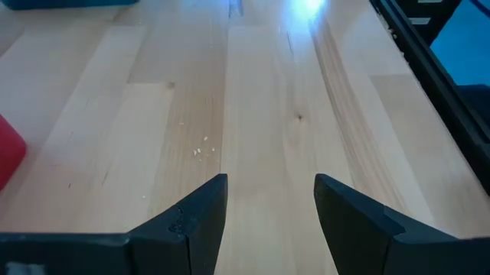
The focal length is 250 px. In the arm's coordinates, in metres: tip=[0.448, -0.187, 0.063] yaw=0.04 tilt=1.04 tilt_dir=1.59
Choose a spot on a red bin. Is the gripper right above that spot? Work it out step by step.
Red bin: pixel (12, 143)
Spot straight below the gripper: (259, 232)
Offset right in the image ≈ -0.180 m
Offset up in the image ≈ 0.055 m
Image right, in the arm's axes = (cos(yaw), sin(yaw)) = (cos(0.04), sin(0.04)) = (0.999, 0.040)
Image up, in the arm's axes = (-sin(yaw), cos(yaw)) = (-0.040, 0.999)
Move = offset right × image right + offset up × image up = -0.180 × (0.999, 0.040) + 0.055 × (-0.040, 0.999) = (-0.182, 0.048) m
Target = tip + move = (0.448, -0.187) + (-0.182, 0.048) = (0.266, -0.139) m
Length of the move = √((-0.182)² + 0.048²) = 0.188 m
Lined up (within 0.02 m)? 0.188 ≥ 0.02, so no
